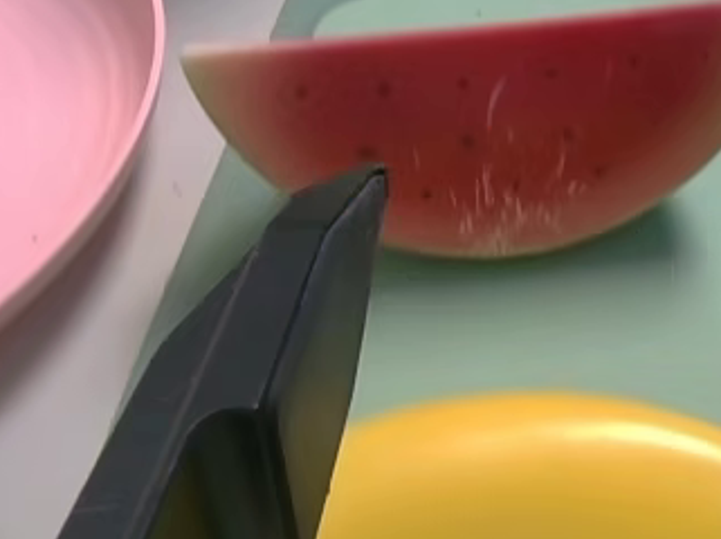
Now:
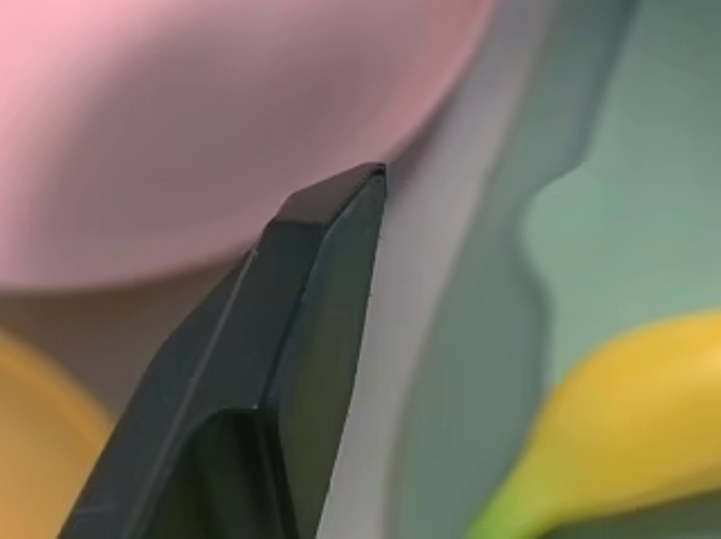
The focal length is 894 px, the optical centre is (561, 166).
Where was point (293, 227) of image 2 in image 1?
on the gripper
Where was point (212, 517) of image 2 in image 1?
on the gripper
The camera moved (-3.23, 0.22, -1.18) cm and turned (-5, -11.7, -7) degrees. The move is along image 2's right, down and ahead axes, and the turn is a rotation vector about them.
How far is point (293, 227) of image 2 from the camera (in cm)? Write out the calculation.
Match in image 1: it moves with the camera, so can't triangulate
Estimated depth ~ 10.2 cm
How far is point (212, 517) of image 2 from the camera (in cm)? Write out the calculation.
Match in image 1: it moves with the camera, so can't triangulate
Estimated depth ~ 8.1 cm
